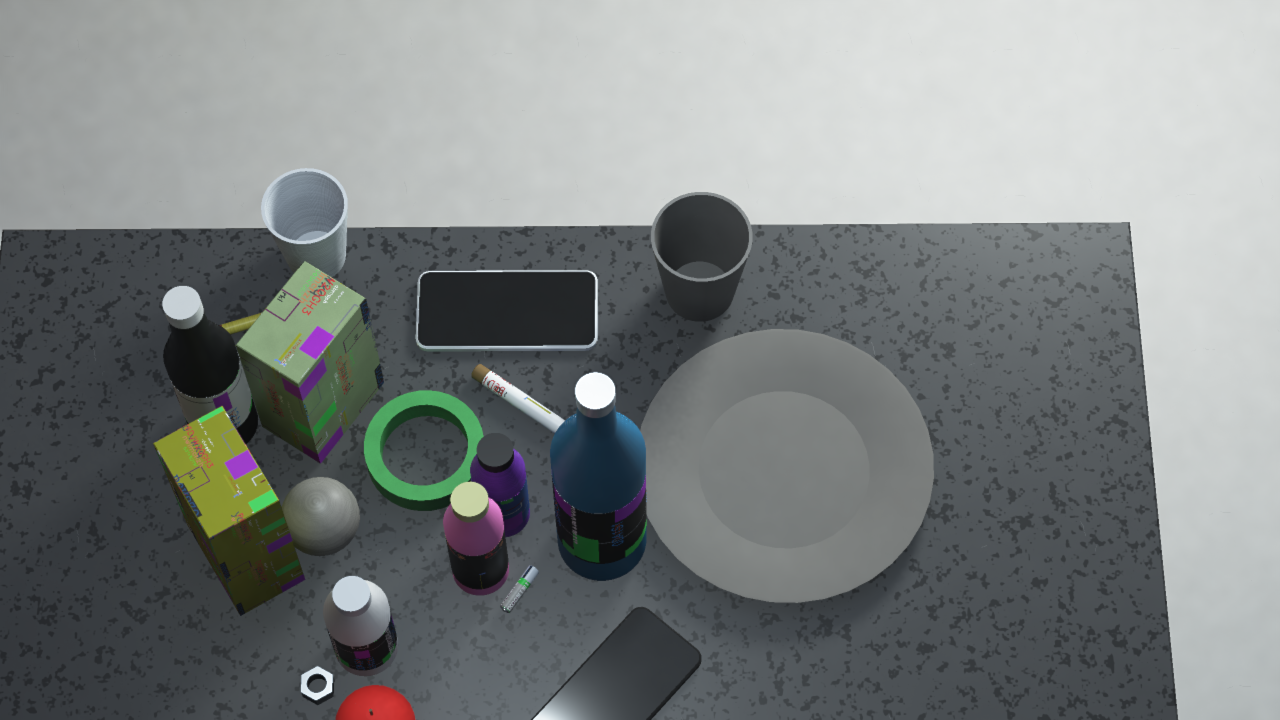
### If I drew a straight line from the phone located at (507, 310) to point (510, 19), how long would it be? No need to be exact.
Looks like 1.0 meters.

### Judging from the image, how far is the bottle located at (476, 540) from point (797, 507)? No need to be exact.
About 0.3 meters, straight-line.

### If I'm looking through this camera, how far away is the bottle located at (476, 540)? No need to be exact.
2.1 meters, roughly.

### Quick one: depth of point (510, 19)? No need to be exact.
Around 3.2 meters.

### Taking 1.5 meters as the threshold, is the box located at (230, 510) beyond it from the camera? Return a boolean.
True

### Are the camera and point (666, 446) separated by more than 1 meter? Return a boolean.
True

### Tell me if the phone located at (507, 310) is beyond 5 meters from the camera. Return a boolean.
False

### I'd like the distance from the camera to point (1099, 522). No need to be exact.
2.3 meters from the camera.

